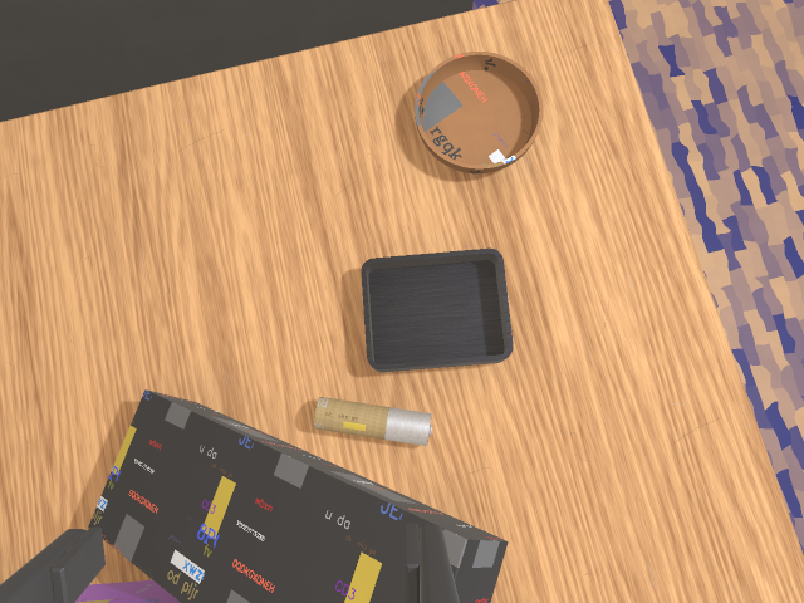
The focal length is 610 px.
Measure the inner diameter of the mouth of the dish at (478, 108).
Roughly 7 centimeters
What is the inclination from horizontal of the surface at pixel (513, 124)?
Roughly 0°
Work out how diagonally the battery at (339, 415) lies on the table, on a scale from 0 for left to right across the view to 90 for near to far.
Roughly 9°
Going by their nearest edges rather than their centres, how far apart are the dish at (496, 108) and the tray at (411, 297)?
Roughly 5 centimeters
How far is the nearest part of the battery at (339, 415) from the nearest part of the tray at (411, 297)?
Roughly 2 centimeters
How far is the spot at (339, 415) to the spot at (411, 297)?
Roughly 8 centimeters
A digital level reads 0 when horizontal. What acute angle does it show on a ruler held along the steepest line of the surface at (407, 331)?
Roughly 0°
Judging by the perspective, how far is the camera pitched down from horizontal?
Roughly 79°
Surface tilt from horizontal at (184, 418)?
Roughly 32°
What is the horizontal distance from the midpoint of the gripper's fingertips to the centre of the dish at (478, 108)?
Roughly 22 centimeters
